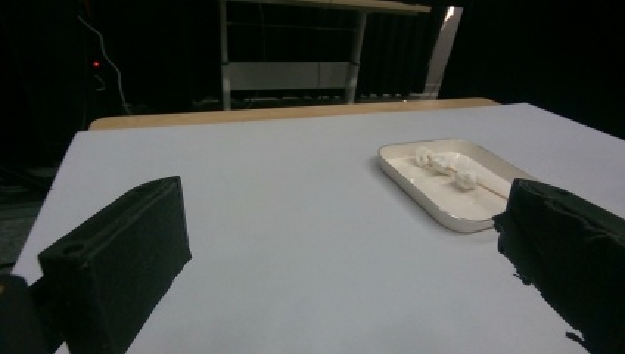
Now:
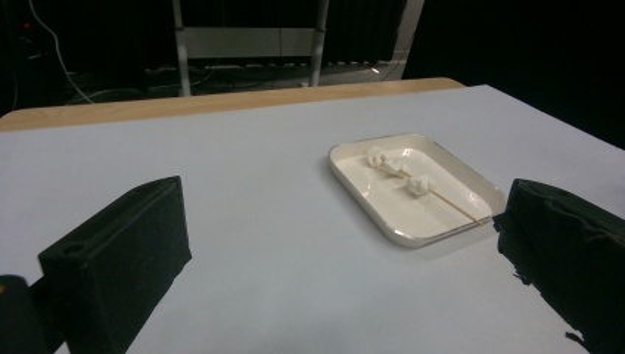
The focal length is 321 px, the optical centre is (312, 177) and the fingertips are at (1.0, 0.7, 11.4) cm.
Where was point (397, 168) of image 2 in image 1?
[444, 165]
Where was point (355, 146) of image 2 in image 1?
[403, 147]
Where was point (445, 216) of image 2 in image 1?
[496, 206]
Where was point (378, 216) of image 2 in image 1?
[432, 203]
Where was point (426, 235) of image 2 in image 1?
[481, 218]
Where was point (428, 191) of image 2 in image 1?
[476, 184]
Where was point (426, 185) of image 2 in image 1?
[474, 178]
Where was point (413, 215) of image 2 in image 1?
[463, 206]
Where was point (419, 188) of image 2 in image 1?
[467, 181]
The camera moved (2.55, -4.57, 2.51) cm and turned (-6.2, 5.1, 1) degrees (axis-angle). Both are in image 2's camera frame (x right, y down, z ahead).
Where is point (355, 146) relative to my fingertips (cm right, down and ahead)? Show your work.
Match in image 1: (403, 147)
Lens distortion: small
With the camera's turn undone = (403, 147) rotated by (6.2, -5.1, -1) degrees = (373, 111)
Disparity in y = 111 - 146 = -35 px
Pixels from centre = 111 - 177 = -66 px
Depth = (focal length * move down - pixels from centre * move ahead) / disparity = (321 * (-4.57) - (-66) * 2.51) / (-35) = (-1466.97 - (-165.66)) / (-35) = -1301.31 / (-35) = 37.2 cm
Right of the camera = (x - centre x) * depth / focal length = (355 - 312) * 37.2 / 321 = 5.0 cm
Down from the camera = (y - centre y) * depth / focal length = (146 - 177) * 37.2 / 321 = -3.6 cm
From the fingertips = (right, down, depth) - fingertips = (5.0, -3.6, 37.2) - (1.0, 0.7, 11.4) = (4.0, -4.3, 25.8) cm
Between the fingers? no
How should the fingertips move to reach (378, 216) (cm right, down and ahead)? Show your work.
Match in image 1: (432, 203)
Lens distortion: small
With the camera's turn undone = (432, 203) rotated by (6.2, -5.1, -1) degrees = (400, 166)
Disparity in y = 166 - 216 = -50 px
Pixels from centre = 166 - 177 = -11 px
Depth = (focal length * move down - pixels from centre * move ahead) / disparity = (321 * (-4.57) - (-11) * 2.51) / (-50) = (-1466.97 - (-27.61)) / (-50) = -1439.36 / (-50) = 28.8 cm
Right of the camera = (x - centre x) * depth / focal length = (378 - 312) * 28.8 / 321 = 5.9 cm
Down from the camera = (y - centre y) * depth / focal length = (216 - 177) * 28.8 / 321 = 3.5 cm
From the fingertips = (right, down, depth) - fingertips = (5.9, 3.5, 28.8) - (1.0, 0.7, 11.4) = (4.9, 2.8, 17.4) cm
Between the fingers? no
